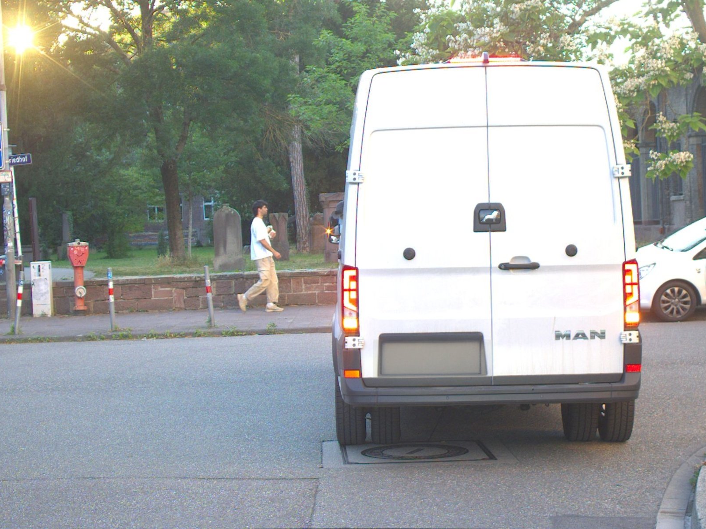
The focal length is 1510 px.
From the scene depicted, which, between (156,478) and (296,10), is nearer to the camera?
(156,478)

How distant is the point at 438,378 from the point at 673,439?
7.68 feet

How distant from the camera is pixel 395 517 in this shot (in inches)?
323

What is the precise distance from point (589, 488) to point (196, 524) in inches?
95.6

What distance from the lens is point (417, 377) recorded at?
9.40m

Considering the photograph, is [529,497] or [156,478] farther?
[156,478]

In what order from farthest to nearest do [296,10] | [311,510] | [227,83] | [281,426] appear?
[296,10] > [227,83] > [281,426] > [311,510]

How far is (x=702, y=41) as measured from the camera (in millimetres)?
22534

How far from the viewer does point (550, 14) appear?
74.9ft

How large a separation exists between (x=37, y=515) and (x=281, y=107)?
38.8 metres

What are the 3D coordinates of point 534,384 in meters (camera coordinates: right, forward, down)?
(1.13, 9.45, 0.75)

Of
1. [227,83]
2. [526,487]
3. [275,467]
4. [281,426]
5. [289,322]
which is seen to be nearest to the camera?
[526,487]

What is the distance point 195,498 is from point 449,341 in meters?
1.88

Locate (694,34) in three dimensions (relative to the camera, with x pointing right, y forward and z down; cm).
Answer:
(613, 2707, -410)

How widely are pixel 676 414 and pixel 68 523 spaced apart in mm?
5824

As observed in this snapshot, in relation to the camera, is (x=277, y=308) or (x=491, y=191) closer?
(x=491, y=191)

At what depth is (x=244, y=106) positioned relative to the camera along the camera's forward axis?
40.9m

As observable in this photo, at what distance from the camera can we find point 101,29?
4235cm

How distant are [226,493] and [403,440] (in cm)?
188

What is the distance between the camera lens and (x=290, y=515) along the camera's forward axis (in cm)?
824

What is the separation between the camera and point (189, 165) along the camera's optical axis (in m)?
46.3

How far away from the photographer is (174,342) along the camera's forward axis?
21082 mm

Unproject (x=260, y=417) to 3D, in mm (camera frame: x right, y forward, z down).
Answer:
(-756, 12306, 1236)
